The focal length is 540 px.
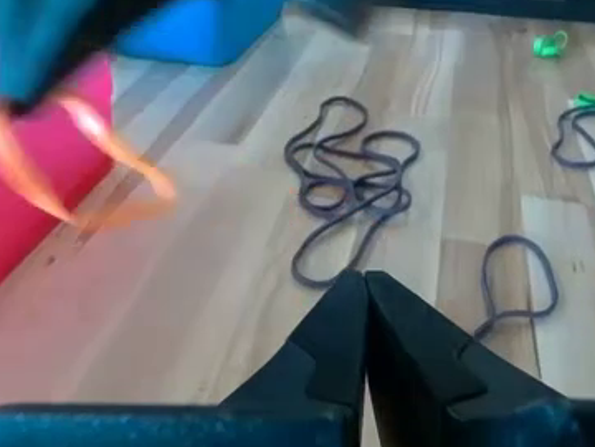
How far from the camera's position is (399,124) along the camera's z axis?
375 millimetres

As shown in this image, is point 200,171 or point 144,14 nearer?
point 144,14

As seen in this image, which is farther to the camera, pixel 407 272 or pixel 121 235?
pixel 121 235

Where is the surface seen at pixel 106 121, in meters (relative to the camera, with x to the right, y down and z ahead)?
(-0.111, -0.060, 0.315)

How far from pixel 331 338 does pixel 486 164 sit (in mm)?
287

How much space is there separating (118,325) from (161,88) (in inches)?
9.59

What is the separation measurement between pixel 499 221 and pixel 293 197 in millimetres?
116

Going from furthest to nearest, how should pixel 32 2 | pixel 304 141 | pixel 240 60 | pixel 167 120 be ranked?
pixel 240 60 → pixel 167 120 → pixel 304 141 → pixel 32 2

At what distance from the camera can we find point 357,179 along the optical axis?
319 mm

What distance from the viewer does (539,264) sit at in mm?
263

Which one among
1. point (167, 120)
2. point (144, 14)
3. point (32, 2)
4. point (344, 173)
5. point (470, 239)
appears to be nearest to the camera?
point (32, 2)

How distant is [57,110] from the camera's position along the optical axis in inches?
10.48

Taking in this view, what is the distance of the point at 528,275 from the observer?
0.257 m

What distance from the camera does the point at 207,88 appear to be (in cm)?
42.5

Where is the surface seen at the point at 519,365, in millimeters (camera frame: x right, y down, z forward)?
(91, 58, 217)

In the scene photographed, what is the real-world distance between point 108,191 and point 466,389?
0.290m

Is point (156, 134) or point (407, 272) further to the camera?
point (156, 134)

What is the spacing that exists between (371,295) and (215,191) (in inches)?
9.22

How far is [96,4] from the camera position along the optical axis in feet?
0.538

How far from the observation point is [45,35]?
0.536 feet

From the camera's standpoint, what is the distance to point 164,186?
0.319 metres

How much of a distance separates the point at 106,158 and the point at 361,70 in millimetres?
228

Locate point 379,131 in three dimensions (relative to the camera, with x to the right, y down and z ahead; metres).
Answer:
(0.057, -0.063, 0.365)
